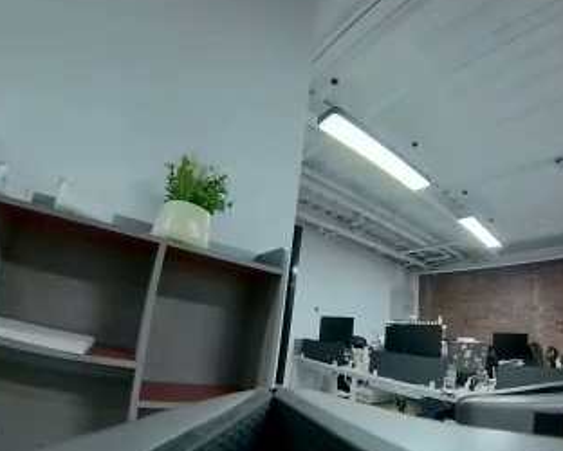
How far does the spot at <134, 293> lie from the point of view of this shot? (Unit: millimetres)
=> 483 mm
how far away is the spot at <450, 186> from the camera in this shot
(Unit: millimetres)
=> 2809 mm
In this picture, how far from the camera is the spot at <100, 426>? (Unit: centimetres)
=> 37.1 cm
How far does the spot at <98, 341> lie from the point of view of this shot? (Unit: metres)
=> 0.421 m
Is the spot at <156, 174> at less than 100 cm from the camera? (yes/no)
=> yes
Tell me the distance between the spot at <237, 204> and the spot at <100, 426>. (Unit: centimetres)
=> 57.2 cm
